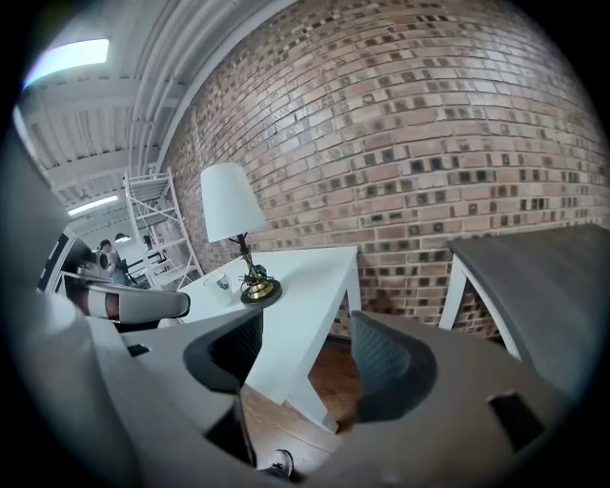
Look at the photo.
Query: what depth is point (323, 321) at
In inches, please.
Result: Roughly 11.1 inches.
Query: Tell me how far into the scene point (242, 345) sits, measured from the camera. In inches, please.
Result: Estimated at 2.5 inches.
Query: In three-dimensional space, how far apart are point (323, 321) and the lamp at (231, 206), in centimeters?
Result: Around 32.3 centimeters, point to point.
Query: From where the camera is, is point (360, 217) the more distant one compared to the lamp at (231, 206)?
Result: Yes.
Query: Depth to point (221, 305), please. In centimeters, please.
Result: About 39.3 centimeters.
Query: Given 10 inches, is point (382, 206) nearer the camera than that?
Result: No.
